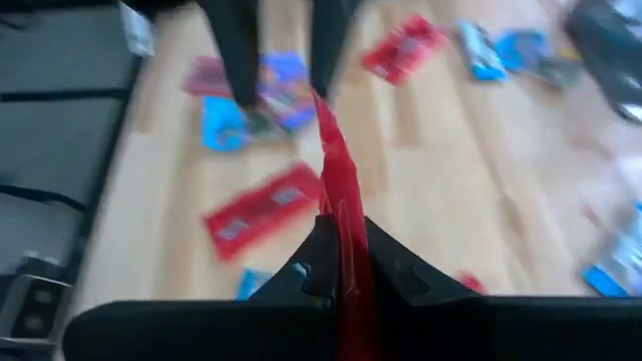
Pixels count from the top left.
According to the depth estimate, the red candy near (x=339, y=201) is 101 mm from the camera.
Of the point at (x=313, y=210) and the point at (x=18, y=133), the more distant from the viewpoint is the point at (x=18, y=133).
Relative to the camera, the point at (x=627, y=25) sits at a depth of 314 mm.
